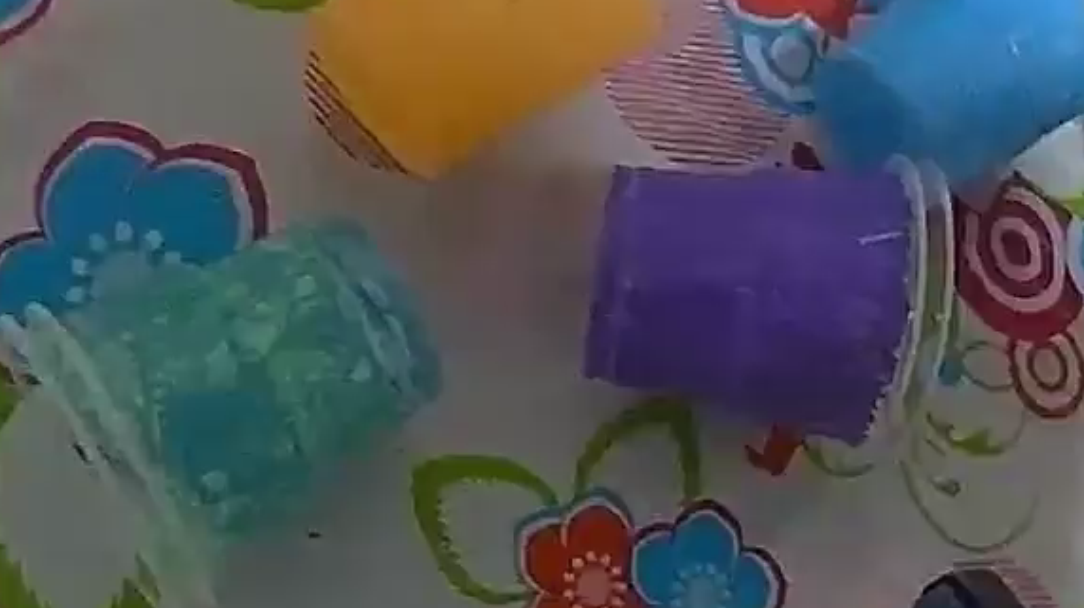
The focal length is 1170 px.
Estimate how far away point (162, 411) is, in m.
0.227
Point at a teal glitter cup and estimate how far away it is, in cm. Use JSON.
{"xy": [222, 391], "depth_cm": 23.3}
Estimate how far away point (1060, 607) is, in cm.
28.9
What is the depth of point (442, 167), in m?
0.302
